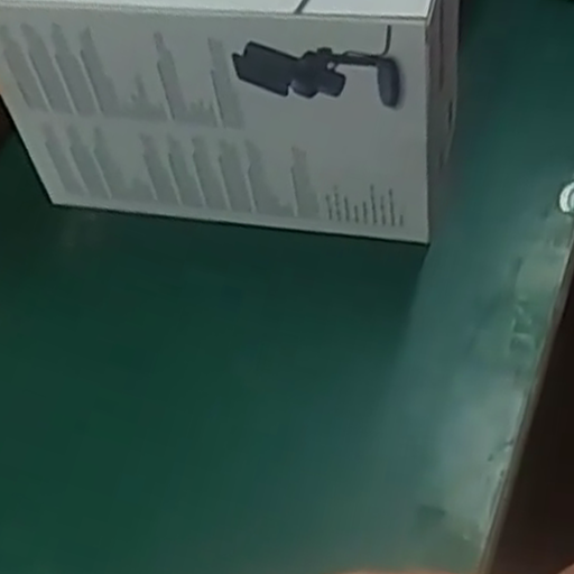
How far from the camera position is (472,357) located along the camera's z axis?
1.459 feet

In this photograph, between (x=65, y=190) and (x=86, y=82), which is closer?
(x=86, y=82)

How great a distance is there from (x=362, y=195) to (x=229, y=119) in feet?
0.268

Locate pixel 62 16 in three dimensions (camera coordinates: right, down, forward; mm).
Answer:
(-107, -129, 421)

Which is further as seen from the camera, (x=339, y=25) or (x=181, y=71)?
(x=181, y=71)

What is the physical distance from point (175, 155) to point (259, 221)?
6.3 centimetres

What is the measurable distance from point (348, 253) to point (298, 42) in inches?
5.56

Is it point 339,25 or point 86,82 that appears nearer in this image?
point 339,25

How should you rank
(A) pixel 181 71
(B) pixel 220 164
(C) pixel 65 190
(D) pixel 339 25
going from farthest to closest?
(C) pixel 65 190 → (B) pixel 220 164 → (A) pixel 181 71 → (D) pixel 339 25

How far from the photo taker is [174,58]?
0.426 metres

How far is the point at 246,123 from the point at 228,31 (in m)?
0.058

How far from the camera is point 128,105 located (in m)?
0.460

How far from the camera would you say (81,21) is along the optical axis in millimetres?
422

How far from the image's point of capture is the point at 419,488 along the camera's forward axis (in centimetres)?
40.7

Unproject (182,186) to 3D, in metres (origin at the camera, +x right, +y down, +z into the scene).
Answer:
(-0.059, -0.057, 0.502)

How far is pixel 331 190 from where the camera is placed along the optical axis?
0.473 m

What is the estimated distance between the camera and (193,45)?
415 mm

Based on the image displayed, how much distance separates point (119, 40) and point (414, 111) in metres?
0.145

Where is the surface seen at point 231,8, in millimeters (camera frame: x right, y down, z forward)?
(-25, -125, 395)

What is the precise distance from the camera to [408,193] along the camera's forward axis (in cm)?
46.4

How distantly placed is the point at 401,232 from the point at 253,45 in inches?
5.48

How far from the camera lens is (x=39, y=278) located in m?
0.516

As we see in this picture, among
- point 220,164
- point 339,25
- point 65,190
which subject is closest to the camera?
point 339,25
